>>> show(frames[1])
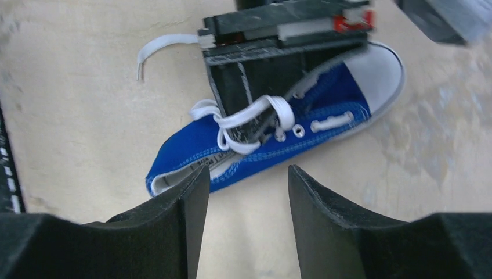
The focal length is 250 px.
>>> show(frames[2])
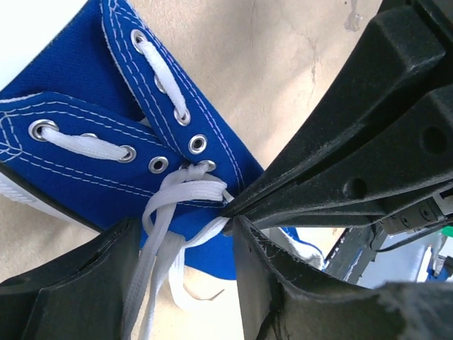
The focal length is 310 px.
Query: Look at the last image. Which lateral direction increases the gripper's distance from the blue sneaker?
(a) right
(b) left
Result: (a)
